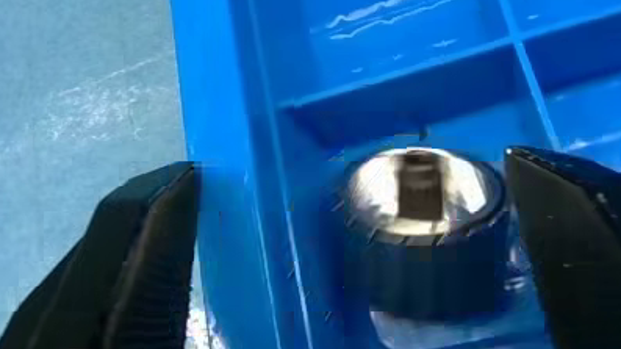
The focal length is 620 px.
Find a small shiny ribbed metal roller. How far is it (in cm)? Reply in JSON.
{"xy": [427, 218], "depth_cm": 10.6}
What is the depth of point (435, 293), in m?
0.108
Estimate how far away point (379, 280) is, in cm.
11.0
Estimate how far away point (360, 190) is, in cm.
11.2
